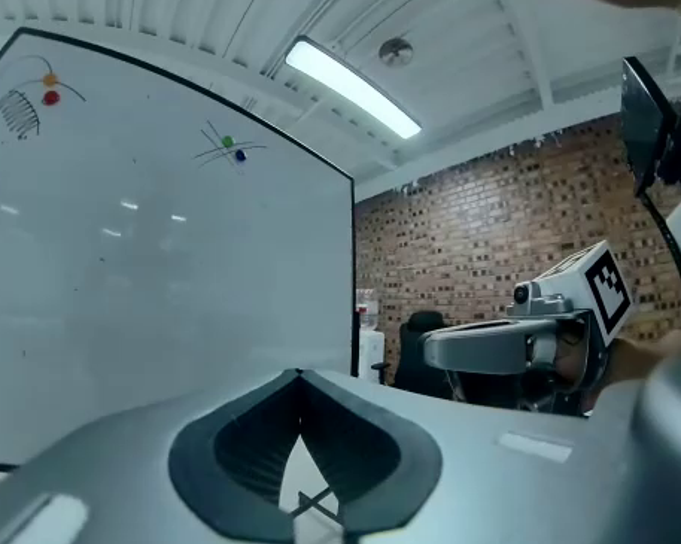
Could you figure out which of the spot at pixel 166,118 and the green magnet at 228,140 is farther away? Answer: green magnet at 228,140
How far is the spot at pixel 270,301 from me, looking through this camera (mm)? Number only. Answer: 569
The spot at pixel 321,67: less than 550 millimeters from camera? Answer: No.
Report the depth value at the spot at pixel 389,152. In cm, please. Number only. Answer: 252.6
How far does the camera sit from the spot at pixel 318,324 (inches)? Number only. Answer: 28.3
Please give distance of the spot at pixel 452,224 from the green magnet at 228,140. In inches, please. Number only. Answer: 82.9
